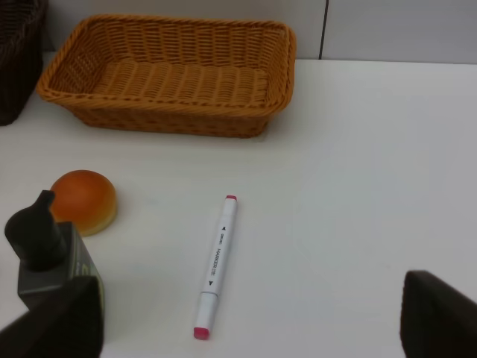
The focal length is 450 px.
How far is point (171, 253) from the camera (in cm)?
44.6
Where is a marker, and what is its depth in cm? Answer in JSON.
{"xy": [214, 277], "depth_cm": 41.1}
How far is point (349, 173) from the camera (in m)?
0.513
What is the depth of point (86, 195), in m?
0.437
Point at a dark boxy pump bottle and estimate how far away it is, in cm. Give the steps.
Pixel: (50, 249)
Opposite edges: (19, 277), (84, 245)
Apparent size = √((84 - 19)² + (277 - 245)²) = 72 px
Real size ≈ 5.3 cm
Depth = focal length × real size / apparent size = 450 × 5.3 / 72 = 33.1 cm
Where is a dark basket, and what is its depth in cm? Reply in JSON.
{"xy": [13, 71], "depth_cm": 55.2}
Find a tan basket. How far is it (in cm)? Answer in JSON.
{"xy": [206, 77], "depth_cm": 64.1}
